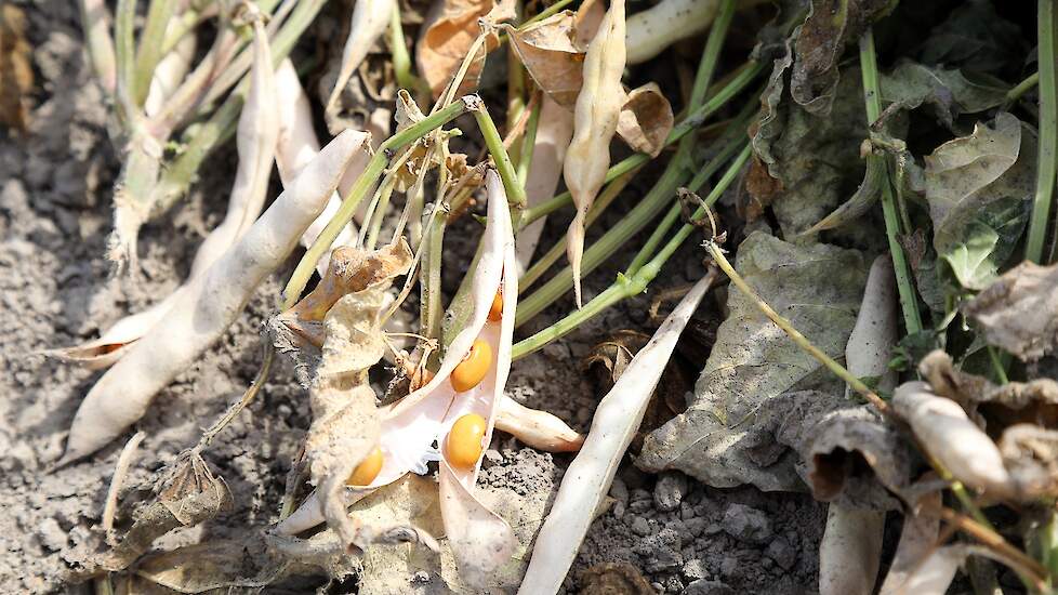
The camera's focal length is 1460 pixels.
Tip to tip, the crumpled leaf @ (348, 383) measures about 6.3 centimeters.
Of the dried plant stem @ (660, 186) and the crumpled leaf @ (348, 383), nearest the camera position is the crumpled leaf.
